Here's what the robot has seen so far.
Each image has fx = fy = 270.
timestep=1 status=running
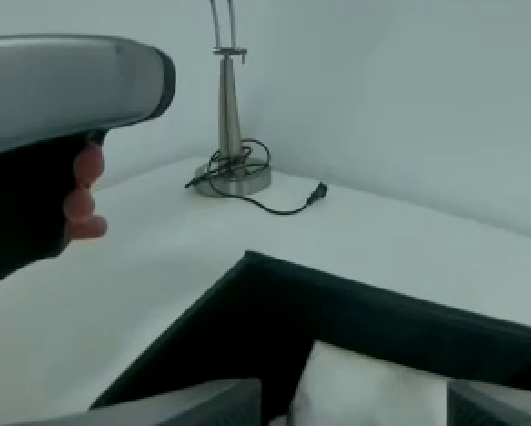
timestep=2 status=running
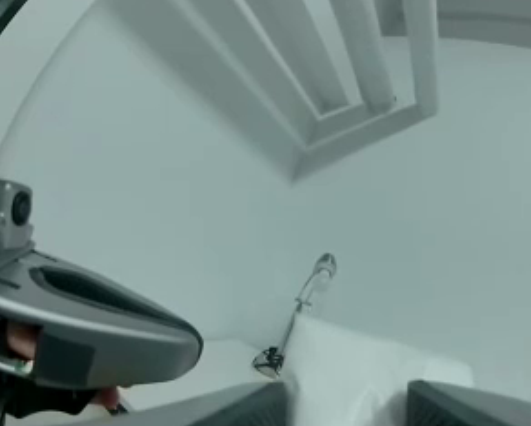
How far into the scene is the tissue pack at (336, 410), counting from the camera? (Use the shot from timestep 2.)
9.3 cm.
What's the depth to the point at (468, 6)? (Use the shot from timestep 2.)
117.7 cm.
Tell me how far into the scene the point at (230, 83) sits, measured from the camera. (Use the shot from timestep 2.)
89.2 cm.
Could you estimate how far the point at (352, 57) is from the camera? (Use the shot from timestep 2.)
90.7 cm.
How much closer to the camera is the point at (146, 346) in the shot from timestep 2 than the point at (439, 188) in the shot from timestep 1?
29.3 cm.
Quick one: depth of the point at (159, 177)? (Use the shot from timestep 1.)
64.0 cm.
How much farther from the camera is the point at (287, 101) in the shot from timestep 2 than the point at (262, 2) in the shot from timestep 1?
58.0 cm.
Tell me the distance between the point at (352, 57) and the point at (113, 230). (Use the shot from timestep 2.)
93.0 cm.
